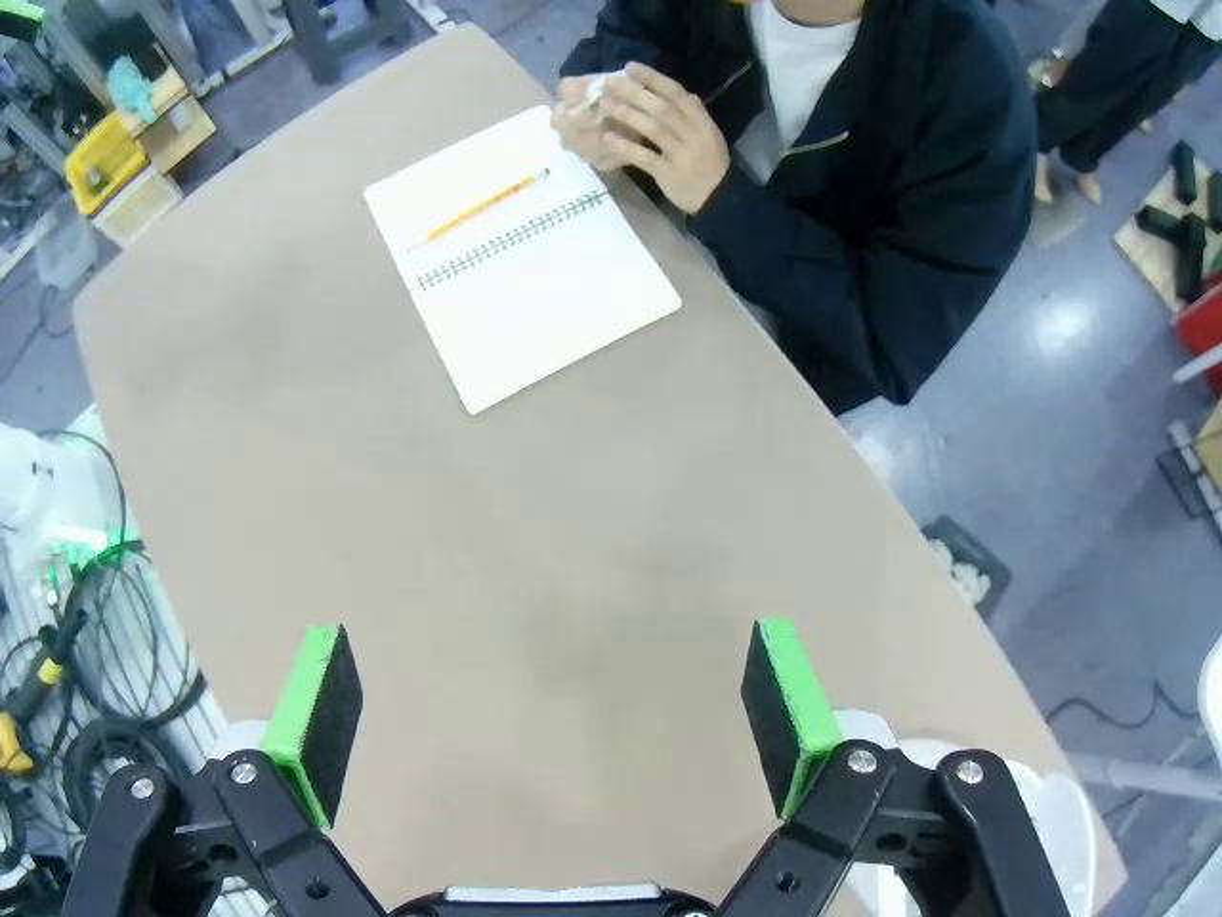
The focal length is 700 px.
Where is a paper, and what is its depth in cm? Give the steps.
Position in the image: (541, 281)
Edge pixels: (415, 303), (613, 204)
Apparent span = sqrt((613 - 415)^2 + (303 - 204)^2) = 221 px
Physical span: about 20.9 cm
Distance = focal length * physical span / apparent span = 700 * 20.9 / 221 = 66.2 cm
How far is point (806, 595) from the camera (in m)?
0.545
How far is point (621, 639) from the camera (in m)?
0.545
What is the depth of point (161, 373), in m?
0.618
